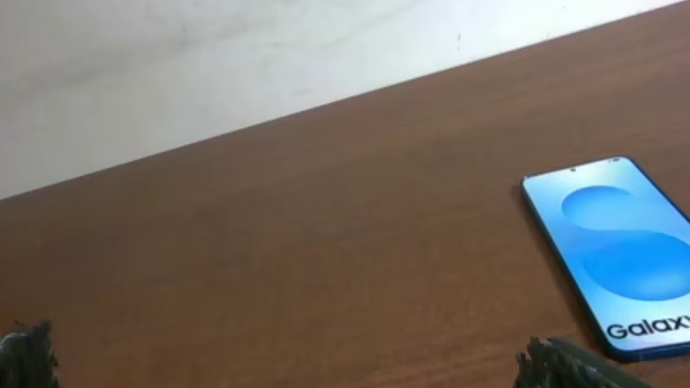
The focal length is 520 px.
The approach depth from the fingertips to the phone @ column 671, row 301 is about 134 millimeters.
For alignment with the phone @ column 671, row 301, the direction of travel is right.
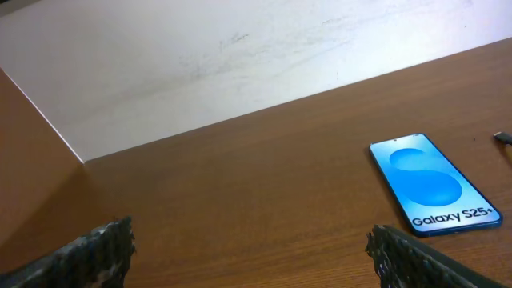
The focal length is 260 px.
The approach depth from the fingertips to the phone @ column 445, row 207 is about 133 millimeters.
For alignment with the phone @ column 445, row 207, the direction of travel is right.
